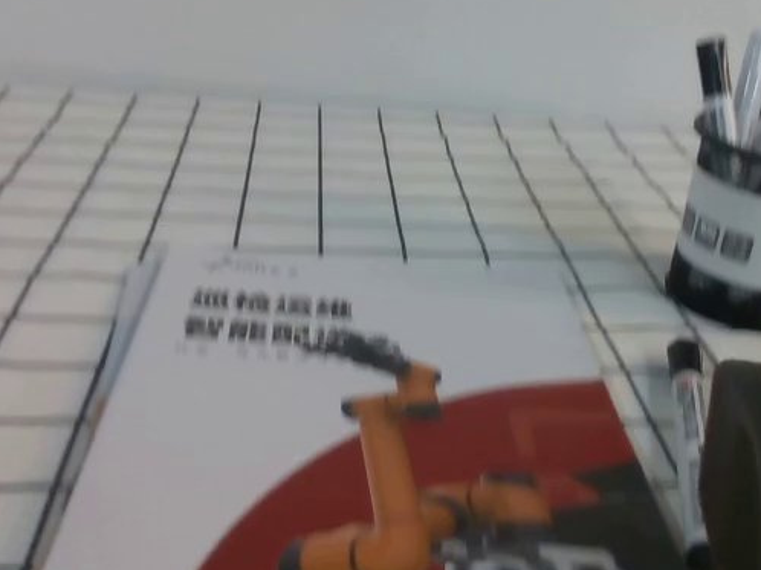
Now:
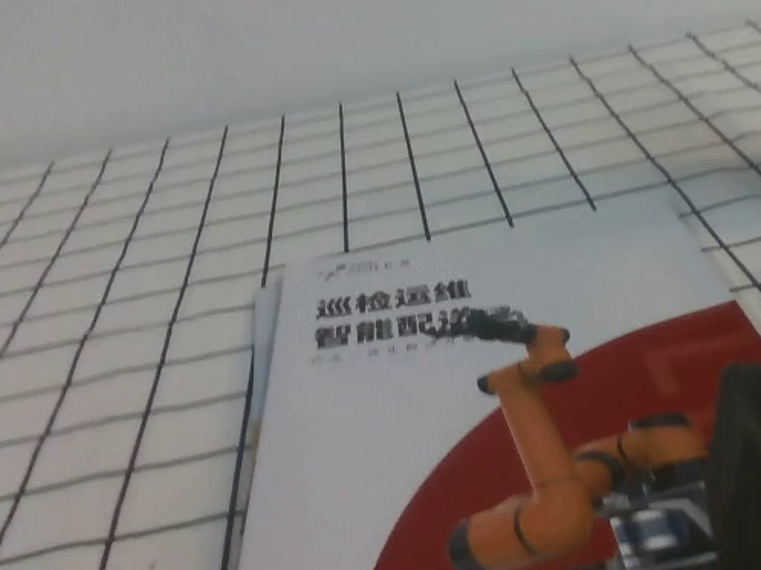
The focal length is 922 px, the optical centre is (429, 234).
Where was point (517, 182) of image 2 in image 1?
[419, 220]
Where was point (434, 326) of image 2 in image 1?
[310, 340]
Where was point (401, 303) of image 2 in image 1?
[280, 310]
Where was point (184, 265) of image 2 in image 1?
[58, 222]
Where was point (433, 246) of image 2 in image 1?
[324, 262]
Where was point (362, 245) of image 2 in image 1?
[253, 244]
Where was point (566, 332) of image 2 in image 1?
[438, 374]
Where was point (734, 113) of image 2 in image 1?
[633, 207]
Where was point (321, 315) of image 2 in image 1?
[196, 304]
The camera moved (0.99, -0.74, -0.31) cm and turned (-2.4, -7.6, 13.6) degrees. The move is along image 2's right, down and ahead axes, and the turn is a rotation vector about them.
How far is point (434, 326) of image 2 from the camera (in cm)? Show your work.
In image 1: (310, 340)
Lens distortion: small
Corrected for the turn = (310, 340) rotated by (2.4, 7.6, -13.6) degrees = (455, 311)
Disparity in x = 455 - 434 = 21 px
Pixels from centre = 455 - 429 = 26 px
Depth = (focal length * move right - pixels from centre * move ahead) / disparity = (922 * 0.99 - 26 * (-0.31)) / 21 = (912.78 - (-8.06)) / 21 = 920.84 / 21 = 43.8 cm
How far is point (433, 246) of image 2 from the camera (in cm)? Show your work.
In image 1: (324, 262)
Lens distortion: small
Corrected for the turn = (324, 262) rotated by (2.4, 7.6, -13.6) degrees = (451, 233)
Disparity in x = 451 - 433 = 18 px
Pixels from centre = 451 - 429 = 22 px
Depth = (focal length * move right - pixels from centre * move ahead) / disparity = (922 * 0.99 - 22 * (-0.31)) / 18 = (912.78 - (-6.82)) / 18 = 919.6 / 18 = 51.1 cm
